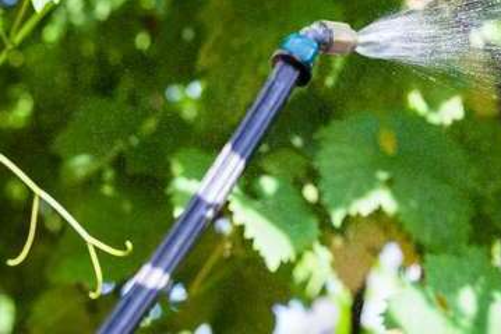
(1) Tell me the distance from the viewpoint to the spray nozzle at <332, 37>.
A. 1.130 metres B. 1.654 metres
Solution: A
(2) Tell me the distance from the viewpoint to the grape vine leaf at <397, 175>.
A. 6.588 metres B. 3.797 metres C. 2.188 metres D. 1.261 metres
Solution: D
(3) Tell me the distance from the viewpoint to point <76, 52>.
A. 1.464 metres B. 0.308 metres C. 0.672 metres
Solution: A
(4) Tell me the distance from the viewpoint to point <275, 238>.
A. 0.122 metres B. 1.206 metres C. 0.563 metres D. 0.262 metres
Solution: B
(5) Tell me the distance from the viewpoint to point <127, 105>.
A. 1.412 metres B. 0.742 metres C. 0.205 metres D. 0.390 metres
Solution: A
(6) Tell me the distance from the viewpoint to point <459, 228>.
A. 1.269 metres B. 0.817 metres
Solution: A
